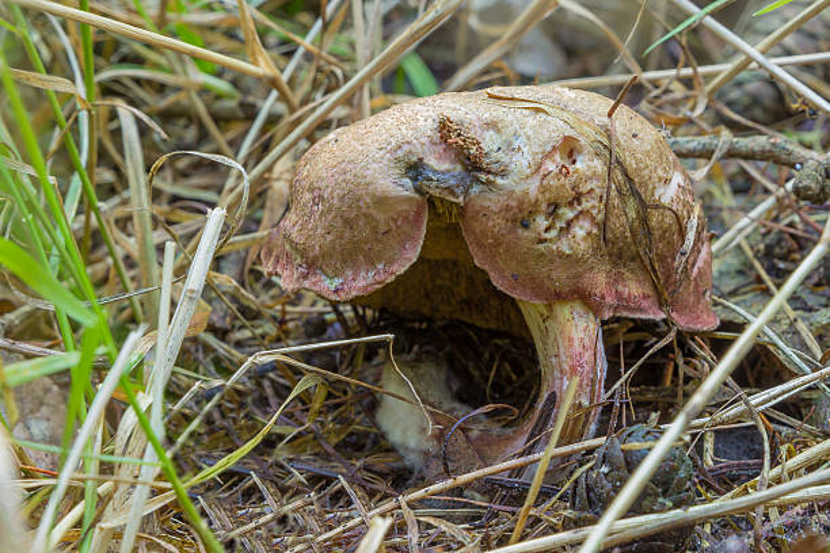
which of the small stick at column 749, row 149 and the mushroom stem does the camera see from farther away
small stick
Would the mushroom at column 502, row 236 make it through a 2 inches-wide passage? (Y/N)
N
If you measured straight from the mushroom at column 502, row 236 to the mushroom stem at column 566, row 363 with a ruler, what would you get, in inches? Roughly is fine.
1
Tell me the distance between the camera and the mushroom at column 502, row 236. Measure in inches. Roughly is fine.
6
